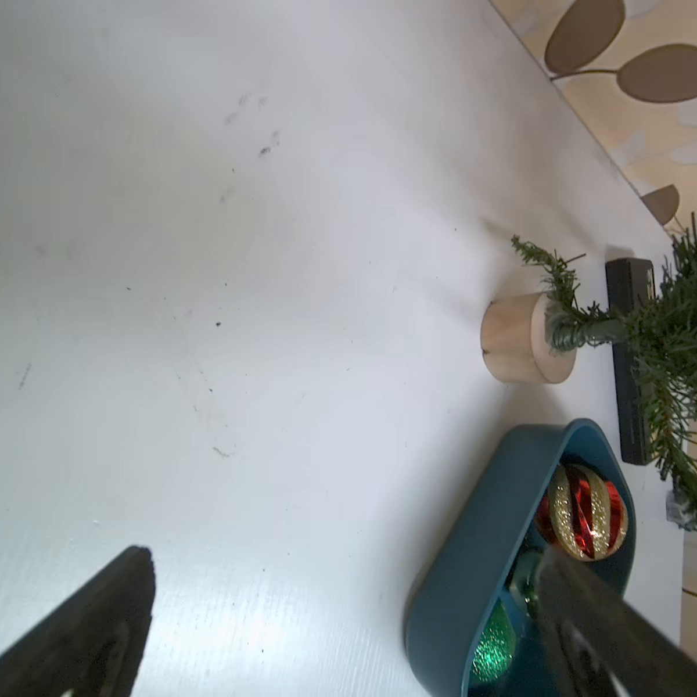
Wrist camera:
Question: If this photo were flipped horizontally, which side would the red-and-gold ball at (582,512) be on, right or left?
Answer: left

Question: Does the glittery green ball at (493,657) come after or before the image centre in a right-to-left scan?
Answer: before

Question: Would pushing the red-and-gold ball at (582,512) toward the gripper mean moving it rightward in the camera's view?
Answer: no

